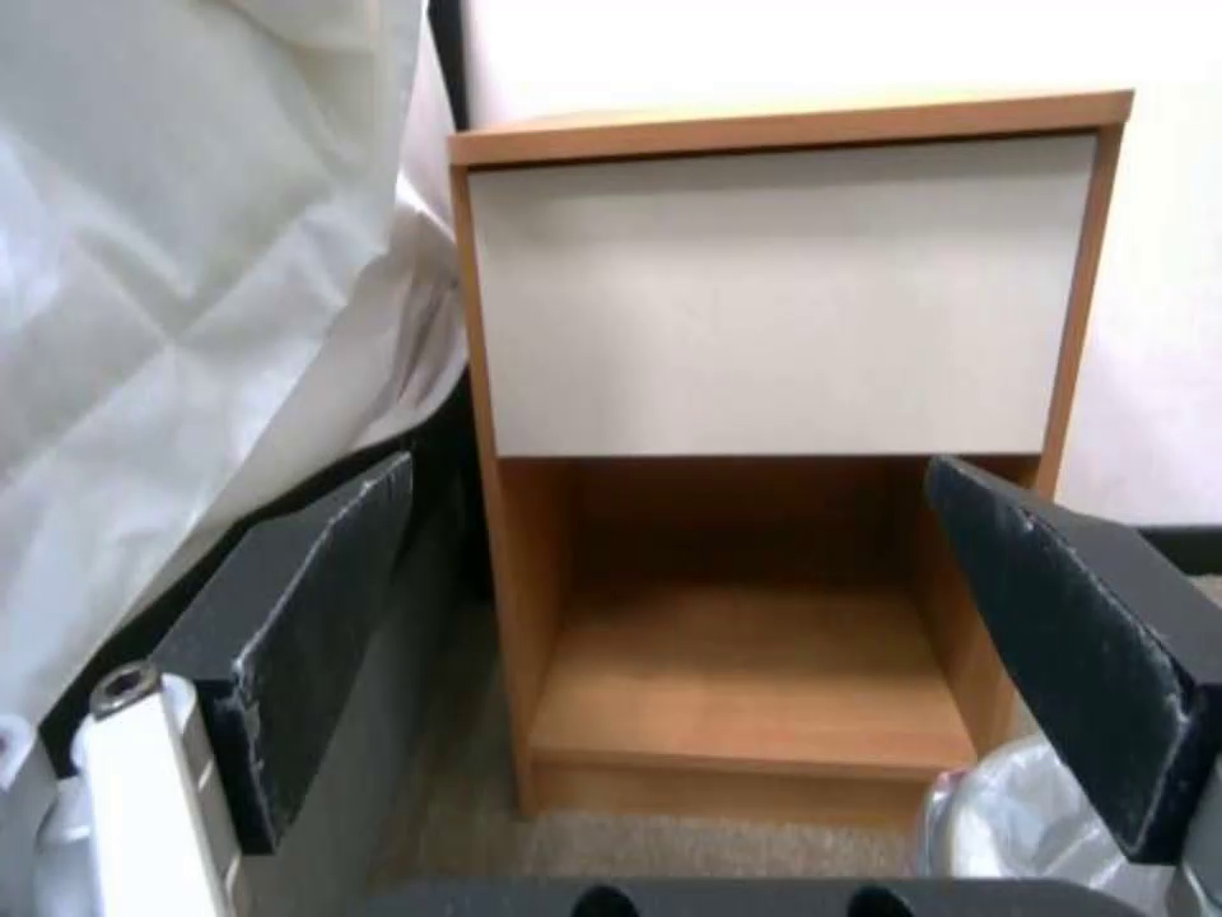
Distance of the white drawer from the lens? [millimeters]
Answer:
That's 367 millimetres.
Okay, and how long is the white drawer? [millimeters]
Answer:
Estimated 349 millimetres.
